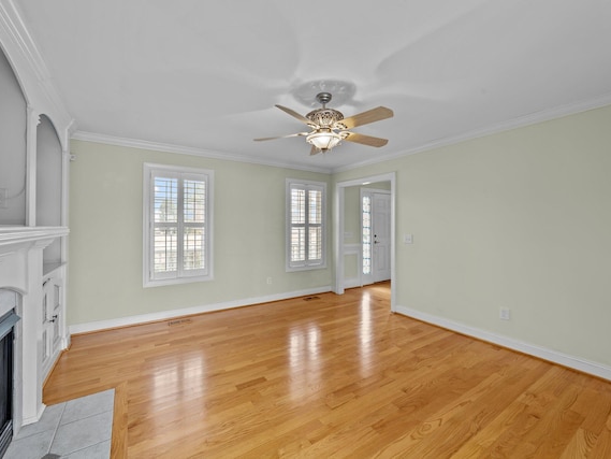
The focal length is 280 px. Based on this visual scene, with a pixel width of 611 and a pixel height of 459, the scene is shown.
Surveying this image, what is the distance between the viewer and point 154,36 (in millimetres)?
1633

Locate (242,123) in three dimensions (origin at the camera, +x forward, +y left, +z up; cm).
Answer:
(300, 70, 116)

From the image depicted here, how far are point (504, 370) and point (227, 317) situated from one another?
127 inches

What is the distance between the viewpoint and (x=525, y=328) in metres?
3.00

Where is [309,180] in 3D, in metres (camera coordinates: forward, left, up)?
(5.15, -0.07, 0.91)

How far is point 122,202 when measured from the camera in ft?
11.4

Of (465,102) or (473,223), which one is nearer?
(465,102)

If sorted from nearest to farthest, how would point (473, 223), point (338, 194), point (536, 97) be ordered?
point (536, 97) → point (473, 223) → point (338, 194)

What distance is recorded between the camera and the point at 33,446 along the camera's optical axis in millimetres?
1607

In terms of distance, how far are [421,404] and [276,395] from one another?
109 centimetres

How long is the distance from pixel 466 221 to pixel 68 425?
414 centimetres

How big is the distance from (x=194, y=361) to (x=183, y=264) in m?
1.59

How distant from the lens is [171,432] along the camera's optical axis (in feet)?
5.75

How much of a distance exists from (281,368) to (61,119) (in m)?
3.19

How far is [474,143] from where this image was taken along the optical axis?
3383mm

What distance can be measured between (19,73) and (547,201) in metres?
4.40

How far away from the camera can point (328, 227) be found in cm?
542

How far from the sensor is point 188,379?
2348mm

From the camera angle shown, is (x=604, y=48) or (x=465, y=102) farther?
(x=465, y=102)

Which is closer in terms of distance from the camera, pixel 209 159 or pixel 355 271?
pixel 209 159

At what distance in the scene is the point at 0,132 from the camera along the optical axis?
5.54 feet

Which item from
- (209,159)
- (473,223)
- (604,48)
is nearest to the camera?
(604,48)

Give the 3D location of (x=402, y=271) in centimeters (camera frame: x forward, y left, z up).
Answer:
(418, -142, -62)
